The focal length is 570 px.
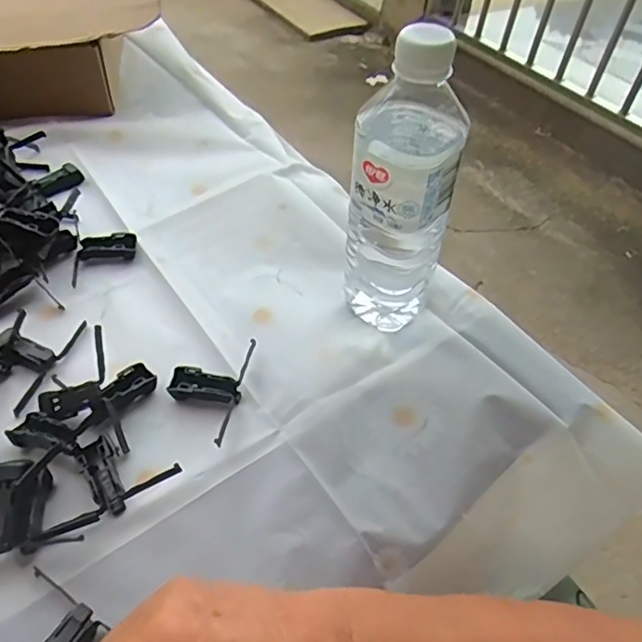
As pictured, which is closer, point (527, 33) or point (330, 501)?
point (330, 501)

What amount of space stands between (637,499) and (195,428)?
0.950 ft

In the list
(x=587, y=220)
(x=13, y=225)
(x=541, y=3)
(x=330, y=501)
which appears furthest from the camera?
(x=541, y=3)

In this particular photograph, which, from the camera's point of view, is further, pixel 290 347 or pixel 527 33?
pixel 527 33

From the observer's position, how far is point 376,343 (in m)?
0.430

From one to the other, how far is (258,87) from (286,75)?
10.9 centimetres

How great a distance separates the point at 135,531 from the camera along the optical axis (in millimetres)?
331

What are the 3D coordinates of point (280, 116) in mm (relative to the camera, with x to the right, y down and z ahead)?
(-151, -764, 2117)

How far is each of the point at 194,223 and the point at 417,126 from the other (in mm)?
233

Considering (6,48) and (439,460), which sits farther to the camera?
(6,48)

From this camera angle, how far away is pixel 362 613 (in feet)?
0.849

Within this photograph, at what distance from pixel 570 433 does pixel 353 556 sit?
0.167 metres

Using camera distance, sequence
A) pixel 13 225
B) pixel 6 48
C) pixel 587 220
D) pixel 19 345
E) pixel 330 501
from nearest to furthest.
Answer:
pixel 330 501 → pixel 19 345 → pixel 13 225 → pixel 6 48 → pixel 587 220

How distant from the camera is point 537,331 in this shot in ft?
4.095

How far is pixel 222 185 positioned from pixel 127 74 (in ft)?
0.923

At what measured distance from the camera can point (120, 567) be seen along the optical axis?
315mm

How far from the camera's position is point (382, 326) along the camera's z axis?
443 mm

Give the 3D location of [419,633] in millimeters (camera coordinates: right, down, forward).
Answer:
(45, 142, 257)

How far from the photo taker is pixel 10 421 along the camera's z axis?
1.217 feet

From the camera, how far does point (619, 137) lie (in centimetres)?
156.1

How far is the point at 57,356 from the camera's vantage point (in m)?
0.406

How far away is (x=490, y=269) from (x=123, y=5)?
96.6 cm

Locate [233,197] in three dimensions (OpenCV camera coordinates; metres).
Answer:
(-0.082, -0.115, 0.528)
